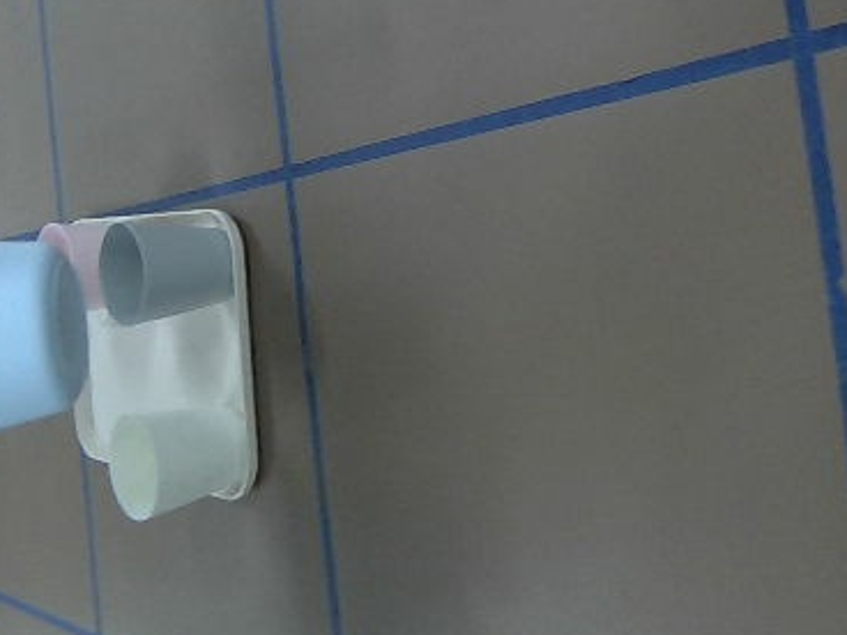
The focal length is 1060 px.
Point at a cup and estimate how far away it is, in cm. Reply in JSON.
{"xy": [164, 270], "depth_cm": 74.5}
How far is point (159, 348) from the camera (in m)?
0.895
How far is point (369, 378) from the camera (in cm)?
69.0
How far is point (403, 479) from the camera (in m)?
0.668
